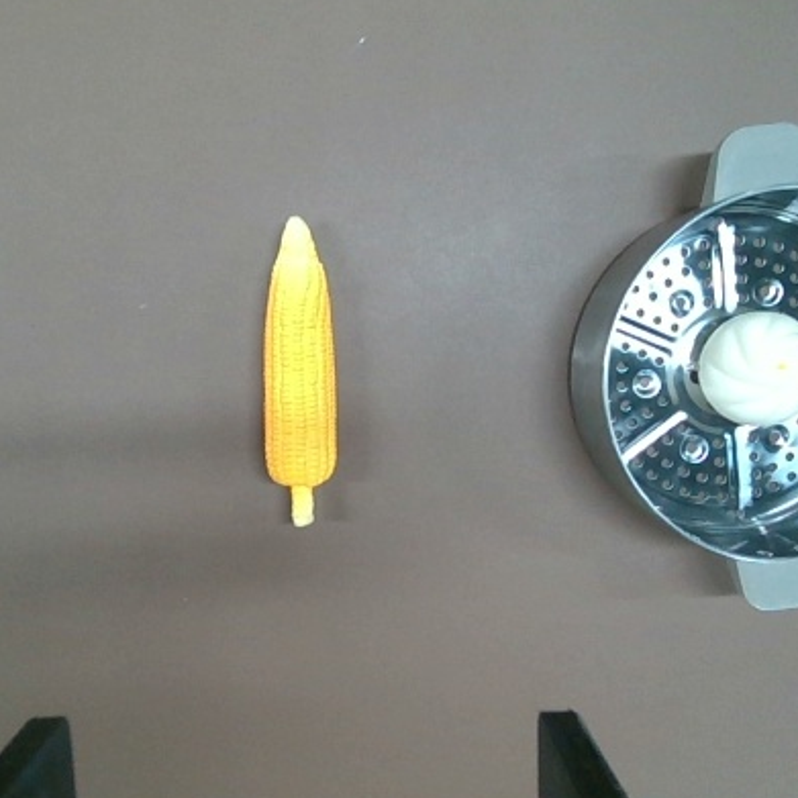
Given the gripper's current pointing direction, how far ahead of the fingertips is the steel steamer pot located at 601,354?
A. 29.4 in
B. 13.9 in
B.
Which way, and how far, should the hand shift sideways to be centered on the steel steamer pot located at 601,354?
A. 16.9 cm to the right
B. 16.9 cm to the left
A.
